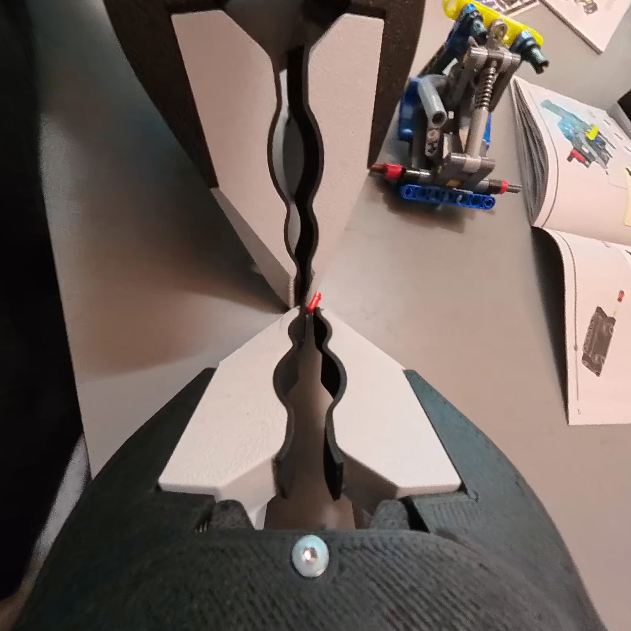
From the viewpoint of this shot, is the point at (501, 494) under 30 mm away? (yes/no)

No.

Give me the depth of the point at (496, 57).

158 mm.

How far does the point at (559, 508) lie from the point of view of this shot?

163 mm.

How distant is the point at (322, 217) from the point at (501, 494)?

103 mm.

